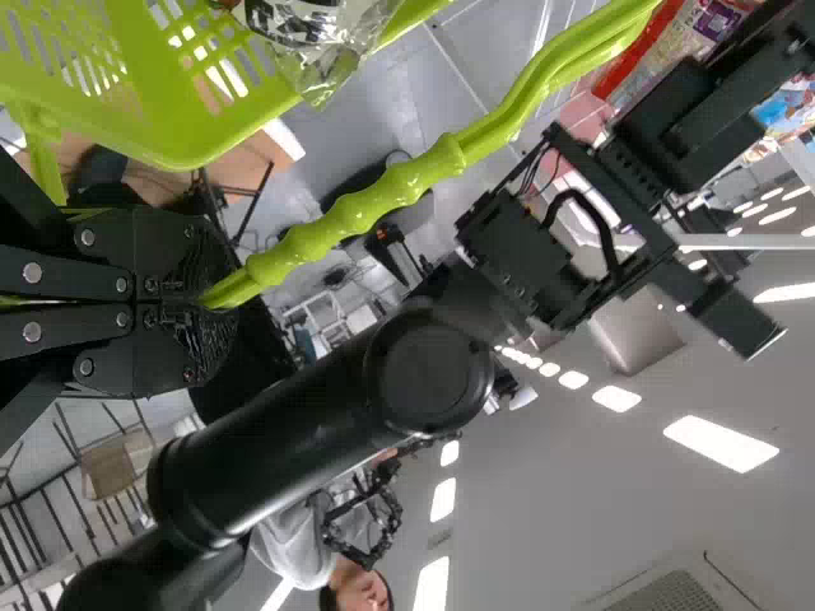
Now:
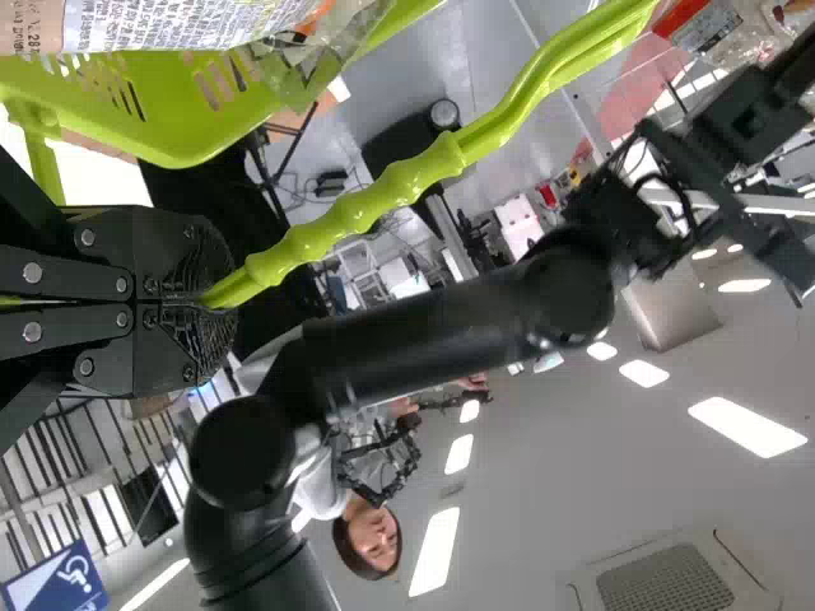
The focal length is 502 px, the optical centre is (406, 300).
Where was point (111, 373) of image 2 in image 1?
on the gripper
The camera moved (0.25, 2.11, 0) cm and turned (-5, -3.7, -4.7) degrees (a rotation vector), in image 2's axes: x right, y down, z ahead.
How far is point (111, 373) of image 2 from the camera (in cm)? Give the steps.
In image 1: it moves with the camera, so can't triangulate
Depth by eye ≈ 16.2 cm
